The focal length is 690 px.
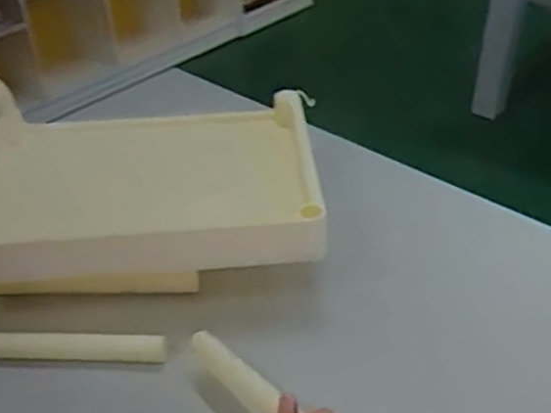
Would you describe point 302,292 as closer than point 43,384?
No

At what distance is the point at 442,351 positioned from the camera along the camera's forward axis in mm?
1245

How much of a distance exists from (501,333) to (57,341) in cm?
75.1

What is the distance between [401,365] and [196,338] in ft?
1.97

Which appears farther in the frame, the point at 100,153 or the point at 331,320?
the point at 331,320

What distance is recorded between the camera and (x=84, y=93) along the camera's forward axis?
9.285 feet

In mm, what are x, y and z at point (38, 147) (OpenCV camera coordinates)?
(-373, -93, 1071)

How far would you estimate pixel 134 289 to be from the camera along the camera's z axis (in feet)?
3.01

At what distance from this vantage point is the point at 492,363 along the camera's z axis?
1.22 meters

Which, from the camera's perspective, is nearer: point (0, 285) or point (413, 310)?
point (0, 285)

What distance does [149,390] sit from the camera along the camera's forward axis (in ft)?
2.76

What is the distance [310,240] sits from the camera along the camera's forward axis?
0.85m

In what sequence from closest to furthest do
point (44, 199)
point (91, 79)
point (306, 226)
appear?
point (306, 226) < point (44, 199) < point (91, 79)

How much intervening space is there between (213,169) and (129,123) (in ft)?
0.50

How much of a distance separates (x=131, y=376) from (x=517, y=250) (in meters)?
0.67

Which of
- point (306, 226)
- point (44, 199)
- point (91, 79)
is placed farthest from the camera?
point (91, 79)

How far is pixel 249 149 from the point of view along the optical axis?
110.6 cm

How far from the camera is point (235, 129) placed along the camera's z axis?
3.588 ft

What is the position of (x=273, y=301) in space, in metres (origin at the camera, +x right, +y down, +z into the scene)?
(-0.003, 0.131, 0.941)

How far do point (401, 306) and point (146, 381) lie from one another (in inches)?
22.36

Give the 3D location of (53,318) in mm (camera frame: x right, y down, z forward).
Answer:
(-310, 156, 950)

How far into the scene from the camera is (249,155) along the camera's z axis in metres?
1.11

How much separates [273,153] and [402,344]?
44.5 cm
